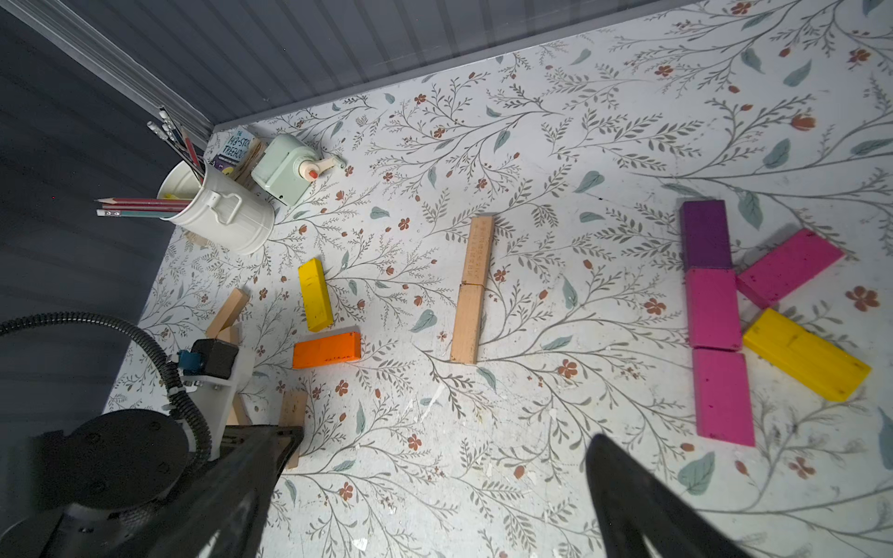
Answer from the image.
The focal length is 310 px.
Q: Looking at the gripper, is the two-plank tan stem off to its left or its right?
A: right
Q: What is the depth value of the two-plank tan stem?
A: 0.330 m
